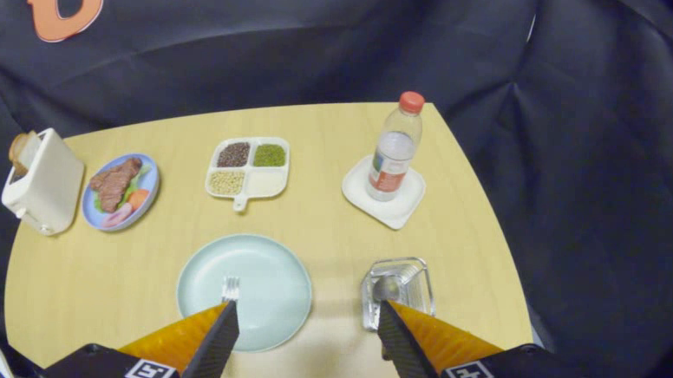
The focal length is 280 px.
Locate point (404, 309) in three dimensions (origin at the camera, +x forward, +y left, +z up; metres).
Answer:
(0.128, -0.036, -0.071)

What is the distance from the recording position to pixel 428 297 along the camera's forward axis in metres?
0.365

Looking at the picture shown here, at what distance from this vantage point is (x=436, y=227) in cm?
45.9

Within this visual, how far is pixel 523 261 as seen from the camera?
2.782ft

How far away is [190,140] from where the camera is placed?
0.565 m

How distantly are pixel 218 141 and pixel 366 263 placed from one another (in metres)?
0.421

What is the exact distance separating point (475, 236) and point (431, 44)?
0.609 metres

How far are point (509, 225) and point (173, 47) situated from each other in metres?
1.270

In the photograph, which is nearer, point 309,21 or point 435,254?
point 435,254

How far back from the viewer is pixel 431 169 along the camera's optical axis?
0.548m

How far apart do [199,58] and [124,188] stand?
1.369 feet

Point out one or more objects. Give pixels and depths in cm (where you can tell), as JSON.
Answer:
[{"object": "silvery wire cutlery holder", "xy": [397, 289]}, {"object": "red cap", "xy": [412, 102], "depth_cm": 32.2}, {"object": "white square coaster", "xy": [384, 196], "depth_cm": 47.3}, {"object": "white toaster", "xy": [42, 185]}, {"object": "white four-compartment tray", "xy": [248, 170], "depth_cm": 49.1}, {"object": "round pale mint-green plate", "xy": [268, 276], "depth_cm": 37.5}]

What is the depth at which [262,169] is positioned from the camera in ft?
1.627

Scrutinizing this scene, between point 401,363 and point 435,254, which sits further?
point 435,254

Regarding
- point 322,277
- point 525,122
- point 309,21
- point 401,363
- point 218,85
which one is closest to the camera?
point 401,363

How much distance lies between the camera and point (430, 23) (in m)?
0.608

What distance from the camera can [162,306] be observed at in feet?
1.057

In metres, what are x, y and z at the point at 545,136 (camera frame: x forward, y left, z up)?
(0.680, -0.661, 0.185)
